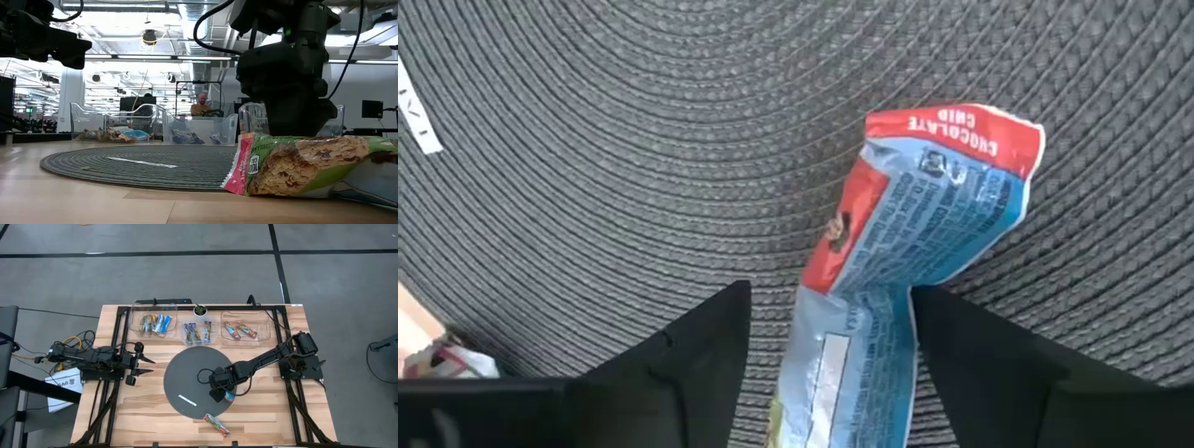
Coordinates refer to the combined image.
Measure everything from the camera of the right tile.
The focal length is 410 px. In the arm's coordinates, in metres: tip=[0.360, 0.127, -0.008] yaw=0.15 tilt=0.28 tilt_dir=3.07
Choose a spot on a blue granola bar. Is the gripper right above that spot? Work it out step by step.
Blue granola bar: pixel (897, 236)
Going straight down, the gripper lands at: (836, 294)
Gap right in the image ≈ 0.014 m
Gap up in the image ≈ 0.022 m
Image right, in the arm's axes = (cos(yaw), sin(yaw)) = (cos(0.15), sin(0.15)) = (0.989, 0.149)
Image up, in the arm's axes = (-sin(yaw), cos(yaw)) = (-0.149, 0.989)
Move = gap right × image right + gap up × image up = 0.014 × (0.989, 0.149) + 0.022 × (-0.149, 0.989) = (0.011, 0.024) m
New position = tip + move = (0.360, 0.127) + (0.011, 0.024) = (0.371, 0.151) m
Distance to move = √(0.011² + 0.024²) = 0.026 m
Lined up (within 0.02 m)? 0.026 ≥ 0.02, so no
